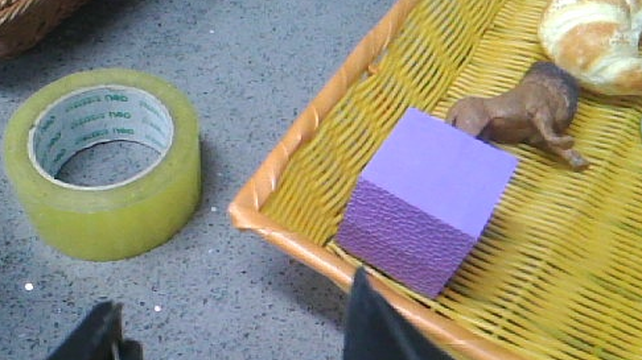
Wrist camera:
Want the purple block at <428, 191> closer to the image centre? Push it from which side, right or left? Right
Pulling the purple block at <428, 191> toward the side edge of the photo it's farthest from: right or left? Left
